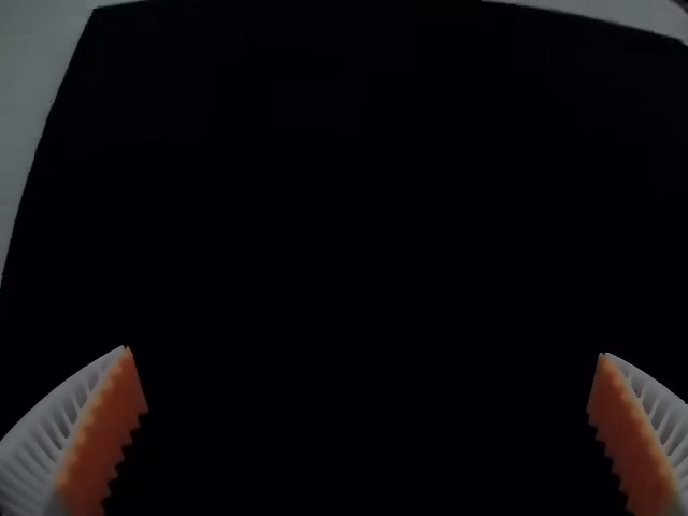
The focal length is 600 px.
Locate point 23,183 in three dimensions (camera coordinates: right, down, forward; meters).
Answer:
(-0.310, -0.076, 0.437)

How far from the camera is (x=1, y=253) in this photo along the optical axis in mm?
386

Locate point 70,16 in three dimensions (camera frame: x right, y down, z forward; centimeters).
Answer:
(-41.2, -34.5, 63.9)

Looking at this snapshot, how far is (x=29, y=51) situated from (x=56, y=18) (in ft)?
0.300

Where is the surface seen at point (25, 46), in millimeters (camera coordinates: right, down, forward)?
(-448, -288, 586)

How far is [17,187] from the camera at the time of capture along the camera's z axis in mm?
433

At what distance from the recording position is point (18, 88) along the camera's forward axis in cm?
52.6

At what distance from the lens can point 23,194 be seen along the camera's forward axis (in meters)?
0.417

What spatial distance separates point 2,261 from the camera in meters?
0.381

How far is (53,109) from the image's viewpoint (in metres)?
0.494

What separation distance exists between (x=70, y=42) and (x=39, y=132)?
0.192 meters

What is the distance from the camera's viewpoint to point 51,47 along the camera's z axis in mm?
584

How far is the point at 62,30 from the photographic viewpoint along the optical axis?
2.015 feet

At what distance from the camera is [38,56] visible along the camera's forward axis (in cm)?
57.1

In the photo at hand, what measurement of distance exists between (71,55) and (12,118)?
0.413 feet
